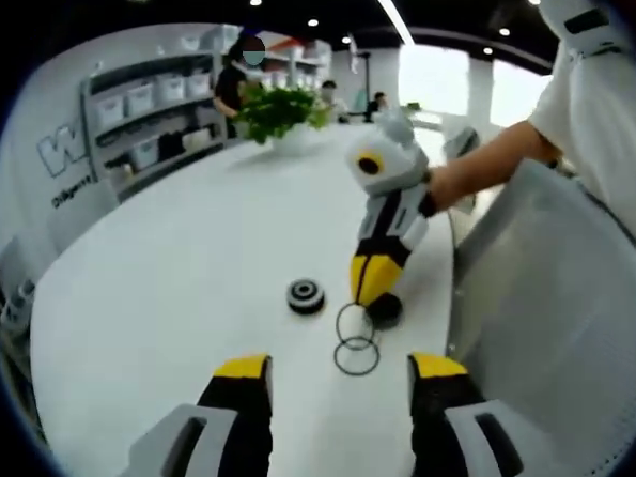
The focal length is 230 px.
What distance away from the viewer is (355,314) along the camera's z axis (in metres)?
0.242

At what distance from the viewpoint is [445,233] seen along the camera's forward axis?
1.170ft

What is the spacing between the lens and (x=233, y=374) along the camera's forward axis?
8.3 centimetres

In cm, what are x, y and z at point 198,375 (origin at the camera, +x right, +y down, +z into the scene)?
(-13.0, 14.2, 18.3)

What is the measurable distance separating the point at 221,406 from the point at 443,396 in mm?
82

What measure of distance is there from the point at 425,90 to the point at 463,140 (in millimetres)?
4474

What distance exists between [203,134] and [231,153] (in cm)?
153.3

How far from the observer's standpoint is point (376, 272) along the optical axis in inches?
7.55

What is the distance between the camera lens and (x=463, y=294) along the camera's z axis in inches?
10.84

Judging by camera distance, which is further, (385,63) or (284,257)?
(385,63)

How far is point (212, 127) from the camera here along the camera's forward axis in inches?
94.47

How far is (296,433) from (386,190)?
0.849 ft

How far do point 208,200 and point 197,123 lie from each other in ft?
8.290

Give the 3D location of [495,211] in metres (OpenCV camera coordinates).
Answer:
(0.253, -0.044, 0.252)

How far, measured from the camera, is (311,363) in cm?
19.7

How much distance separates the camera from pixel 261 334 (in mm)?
229

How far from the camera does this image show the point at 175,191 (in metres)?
0.685

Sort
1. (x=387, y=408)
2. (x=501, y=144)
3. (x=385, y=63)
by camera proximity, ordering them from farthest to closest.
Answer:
1. (x=385, y=63)
2. (x=501, y=144)
3. (x=387, y=408)

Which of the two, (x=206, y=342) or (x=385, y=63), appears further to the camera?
(x=385, y=63)

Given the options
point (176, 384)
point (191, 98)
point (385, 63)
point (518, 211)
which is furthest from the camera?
point (385, 63)

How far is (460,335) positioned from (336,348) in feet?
0.548

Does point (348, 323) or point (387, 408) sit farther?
point (348, 323)

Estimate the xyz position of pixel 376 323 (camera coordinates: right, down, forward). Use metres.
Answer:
(0.063, 0.092, 0.228)
